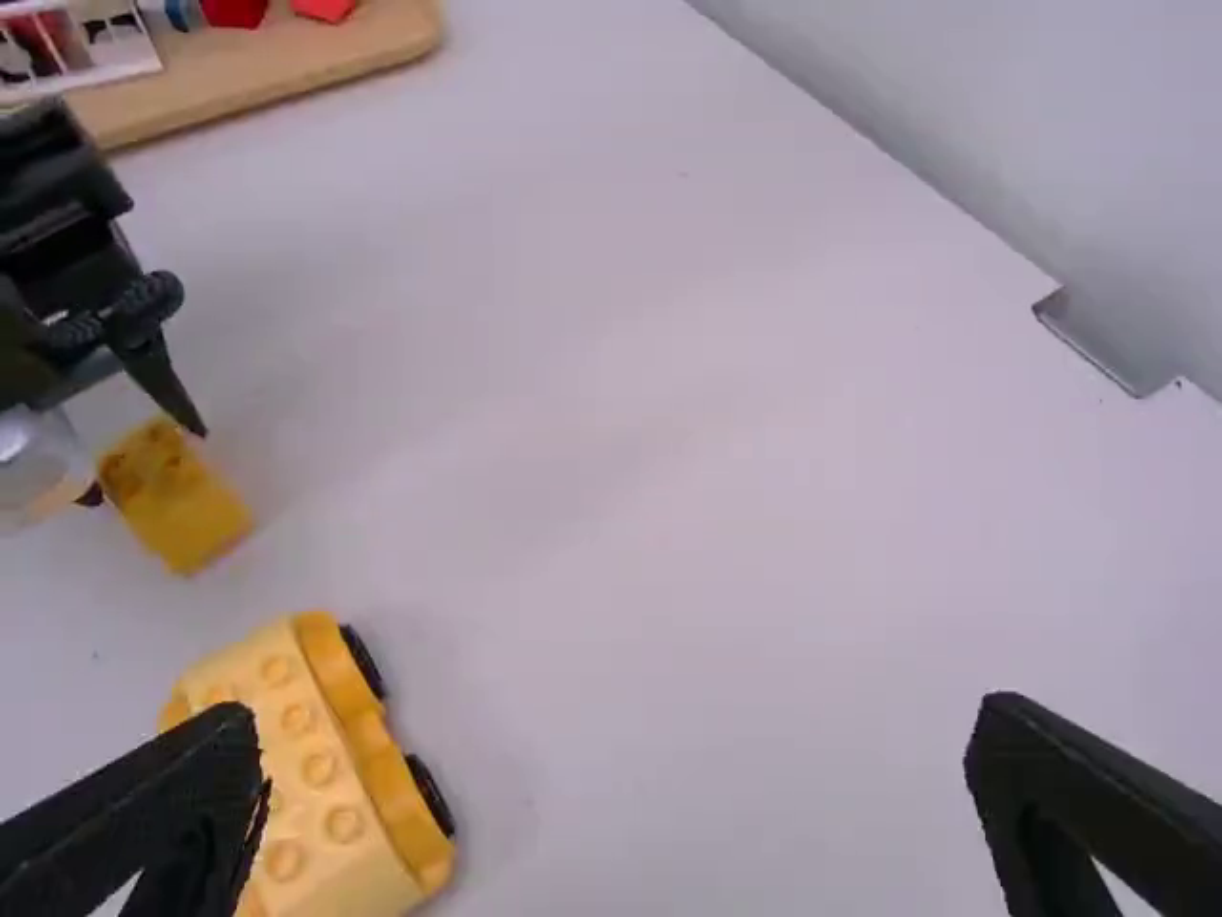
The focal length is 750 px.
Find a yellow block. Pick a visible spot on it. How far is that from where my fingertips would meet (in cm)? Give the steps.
Where the fingertips would meet: pixel (618, 742), depth ≈ 9.5 cm
Yellow block: pixel (184, 514), depth ≈ 26.0 cm
Ahead = object depth − fingertip depth = 26.0 − 9.5 = 16.5 cm
Right of the fingertips ≈ -15.1 cm
Down from the fingertips ≈ -1.8 cm
Straight-line distance = √(ahead² + right² + down²) = √(16.5² + (-15.1)² + (-1.8)²) = 22.4 cm
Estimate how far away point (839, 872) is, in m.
0.230
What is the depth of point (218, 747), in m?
0.086
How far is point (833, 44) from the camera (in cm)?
44.6
